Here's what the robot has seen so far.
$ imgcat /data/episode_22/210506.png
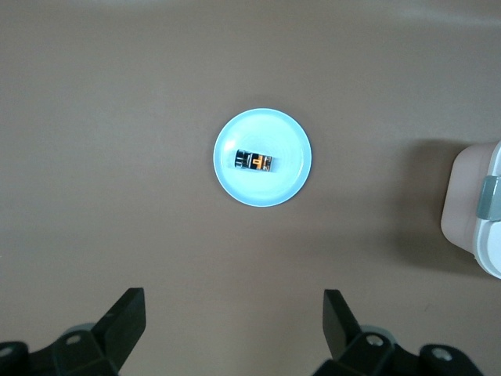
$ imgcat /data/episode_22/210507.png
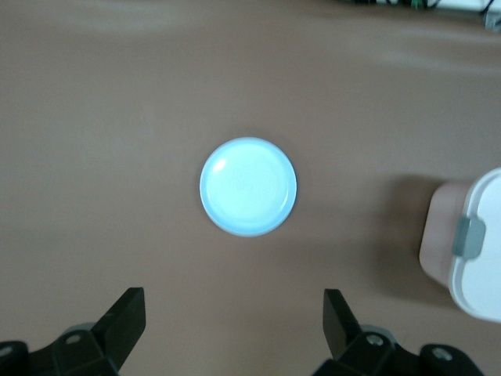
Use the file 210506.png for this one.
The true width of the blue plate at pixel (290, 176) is 186mm.
